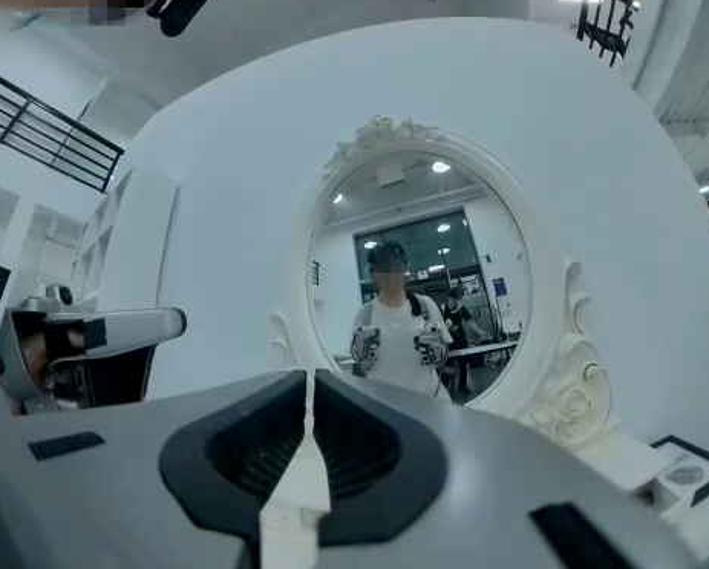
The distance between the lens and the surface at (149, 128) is 162.5 centimeters.
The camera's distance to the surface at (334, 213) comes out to 57.1 centimeters.
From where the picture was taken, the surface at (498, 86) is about 45.6 centimeters away.
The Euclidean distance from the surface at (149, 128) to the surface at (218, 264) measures 262.2 centimeters.
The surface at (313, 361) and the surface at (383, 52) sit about 102.8 centimeters from each other.
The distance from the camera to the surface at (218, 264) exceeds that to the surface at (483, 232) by 22.2 centimeters.
